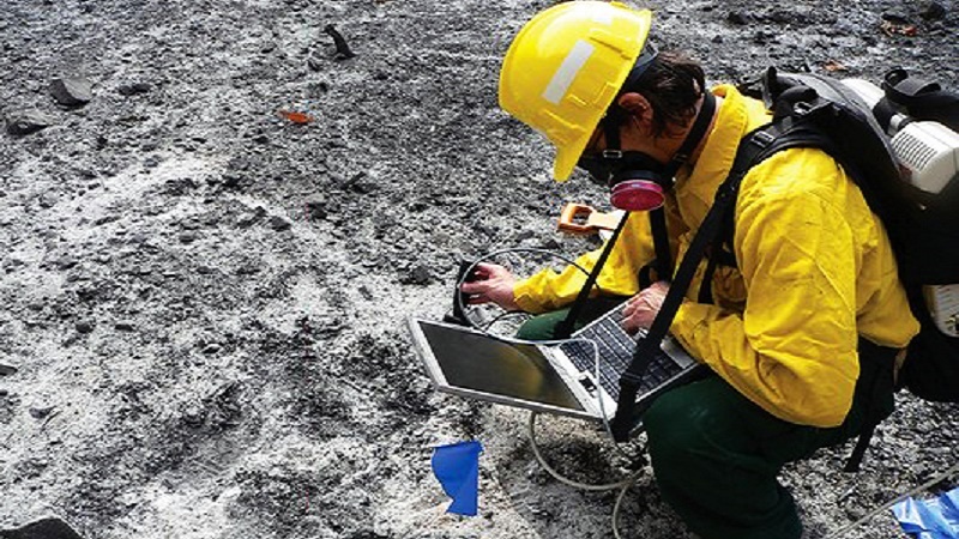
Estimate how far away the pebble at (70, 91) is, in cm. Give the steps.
Endpoints: (49, 92), (92, 92)
Physical size ≈ 24.7 cm
Apparent size = 92 − 49 = 43 px
Focal length ≈ 1030 px
Depth = focal length × physical size / apparent size = 1030 × 24.7 / 43 = 591.7 cm
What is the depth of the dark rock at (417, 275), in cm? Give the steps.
Endpoints: (404, 278), (432, 278)
Physical size ≈ 12.3 cm
Apparent size = 432 − 404 = 28 px
Depth = focal length × physical size / apparent size = 1030 × 12.3 / 28 = 452.5 cm
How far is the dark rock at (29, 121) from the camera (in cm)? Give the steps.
Endpoints: (6, 130), (52, 119)
Physical size ≈ 26.1 cm
Apparent size = √((52 − 6)² + (130 − 119)²) = 47 px
Depth = focal length × physical size / apparent size = 1030 × 26.1 / 47 = 572.0 cm
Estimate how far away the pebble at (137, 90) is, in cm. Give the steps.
Endpoints: (117, 91), (152, 86)
Physical size ≈ 20.4 cm
Apparent size = √((152 − 117)² + (91 − 86)²) = 35 px
Depth = focal length × physical size / apparent size = 1030 × 20.4 / 35 = 600.3 cm
